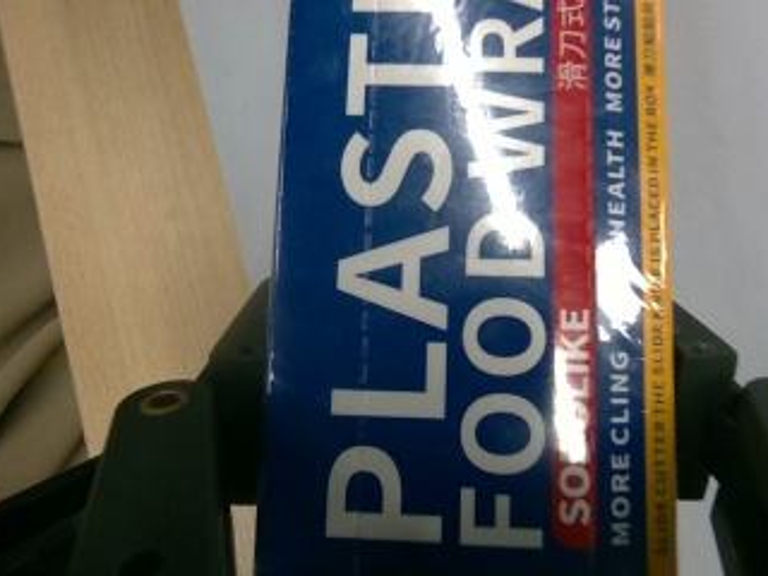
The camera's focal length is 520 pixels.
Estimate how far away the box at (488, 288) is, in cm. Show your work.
Physical size: about 5.5 cm
Opposite edges: (274, 288), (668, 288)
Size in the image = 668 - 274 = 394 px
Distance = focal length * physical size / size in the image = 520 * 5.5 / 394 = 7.3 cm
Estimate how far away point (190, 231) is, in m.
0.175
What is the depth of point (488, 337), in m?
0.071
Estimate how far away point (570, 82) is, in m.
0.075
